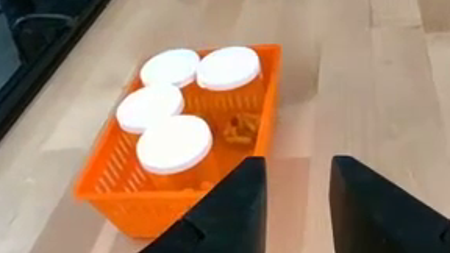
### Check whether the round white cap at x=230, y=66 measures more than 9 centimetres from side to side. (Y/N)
N.

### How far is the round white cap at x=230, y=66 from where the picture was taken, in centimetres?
35.5

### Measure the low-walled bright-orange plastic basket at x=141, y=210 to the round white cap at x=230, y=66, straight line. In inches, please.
4.5

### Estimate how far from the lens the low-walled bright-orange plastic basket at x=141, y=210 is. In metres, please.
0.304

